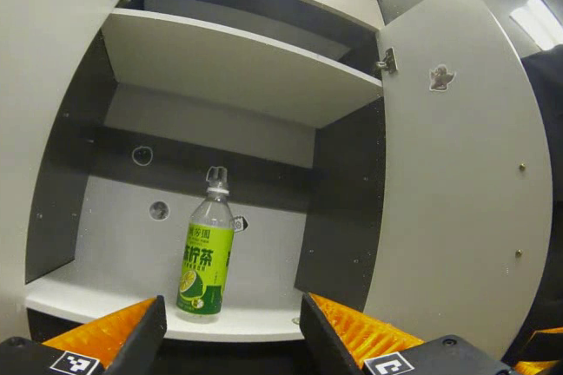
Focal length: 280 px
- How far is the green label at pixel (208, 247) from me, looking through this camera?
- Approximately 0.310 meters.
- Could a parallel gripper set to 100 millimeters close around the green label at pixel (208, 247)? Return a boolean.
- True
